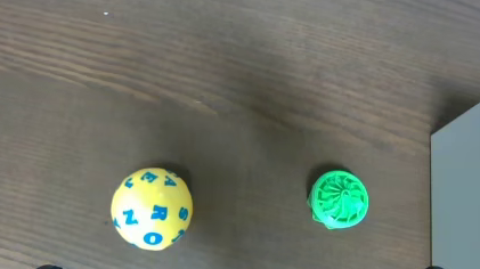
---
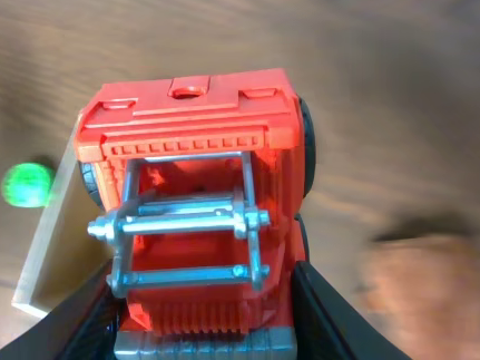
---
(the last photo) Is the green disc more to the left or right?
left
